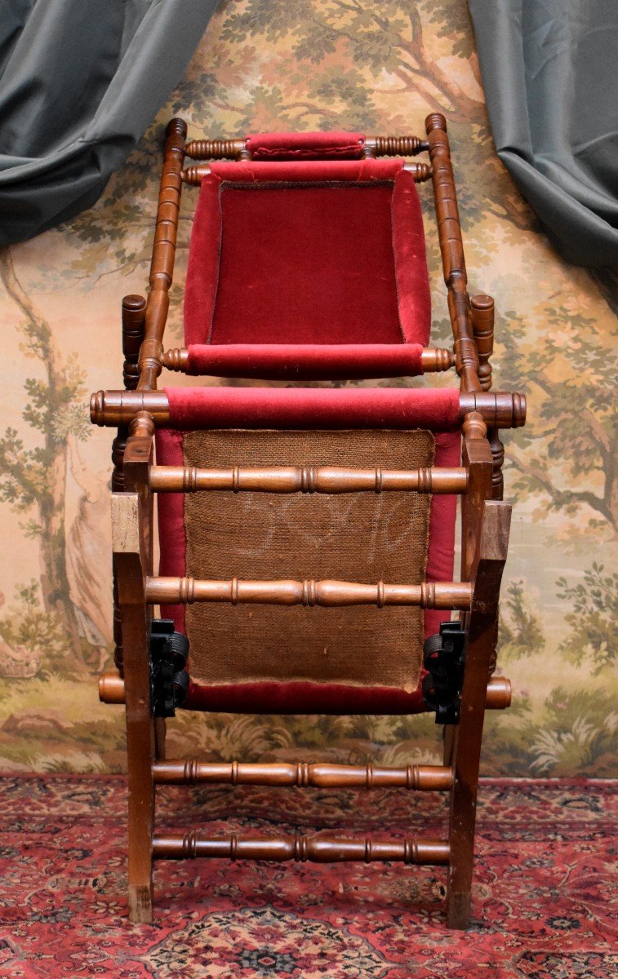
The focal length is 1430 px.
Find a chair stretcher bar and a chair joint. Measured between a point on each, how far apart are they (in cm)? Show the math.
Chair stretcher bar: at (295, 400), depth ≈ 172.2 cm
Chair joint: at (167, 667), depth ≈ 176.2 cm
Difference in the image plane ≈ 36.3 cm
Depth difference = 176.2 - 172.2 = 4.0 cm
Straight-line distance = √(difference in the image plane² + depth difference²) = √(36.3² + 4.0²) = 36.5 cm
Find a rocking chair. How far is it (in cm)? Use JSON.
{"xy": [309, 485], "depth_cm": 169.2}
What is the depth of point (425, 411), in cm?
173.4
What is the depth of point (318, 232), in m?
2.068
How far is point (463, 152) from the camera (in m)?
2.181
